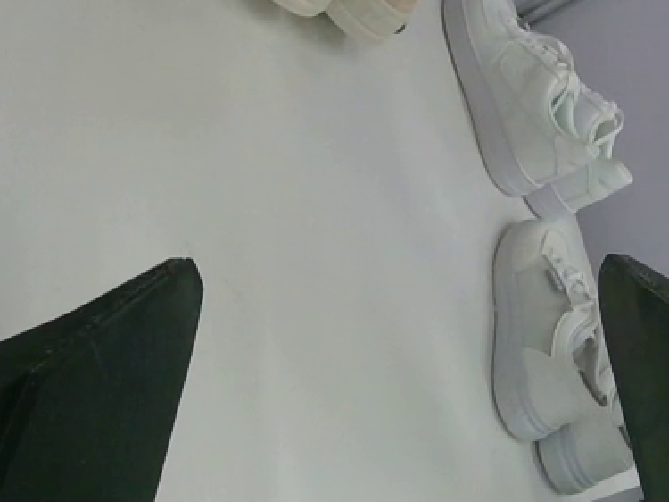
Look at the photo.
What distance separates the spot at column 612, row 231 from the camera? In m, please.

About 0.932 m

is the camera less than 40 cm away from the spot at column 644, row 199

No

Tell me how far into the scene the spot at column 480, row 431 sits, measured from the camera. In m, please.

About 0.589 m

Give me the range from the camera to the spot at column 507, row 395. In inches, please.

About 24.0 in

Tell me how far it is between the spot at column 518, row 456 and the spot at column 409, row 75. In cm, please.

About 37.6 cm

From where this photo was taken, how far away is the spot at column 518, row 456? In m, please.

About 0.618 m

